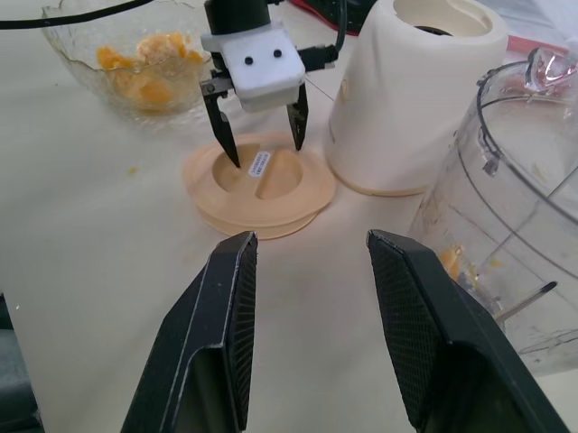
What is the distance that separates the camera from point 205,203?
0.30m

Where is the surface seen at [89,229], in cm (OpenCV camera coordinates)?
(-16.3, 1.1, 29.4)

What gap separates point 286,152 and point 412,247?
27.0 cm

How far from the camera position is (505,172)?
11.6cm

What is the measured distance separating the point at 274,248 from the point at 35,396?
186mm

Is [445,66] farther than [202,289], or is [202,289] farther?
[445,66]

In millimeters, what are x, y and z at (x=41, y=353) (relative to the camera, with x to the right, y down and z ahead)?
(-162, 91, 234)

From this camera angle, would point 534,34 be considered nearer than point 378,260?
No

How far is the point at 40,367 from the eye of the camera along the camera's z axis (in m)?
0.23

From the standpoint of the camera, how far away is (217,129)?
0.29 metres

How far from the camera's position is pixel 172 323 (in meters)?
0.06

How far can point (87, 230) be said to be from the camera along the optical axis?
29.3 cm

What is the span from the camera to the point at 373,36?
262 millimetres

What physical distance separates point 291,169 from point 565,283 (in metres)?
0.24

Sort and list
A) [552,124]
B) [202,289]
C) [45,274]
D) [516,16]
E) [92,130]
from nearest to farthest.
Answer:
[202,289] → [552,124] → [45,274] → [92,130] → [516,16]

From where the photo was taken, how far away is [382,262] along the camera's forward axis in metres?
0.09

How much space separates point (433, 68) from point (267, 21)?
0.12m

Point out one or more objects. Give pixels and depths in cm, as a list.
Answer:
- lid (268,156): 32.7 cm
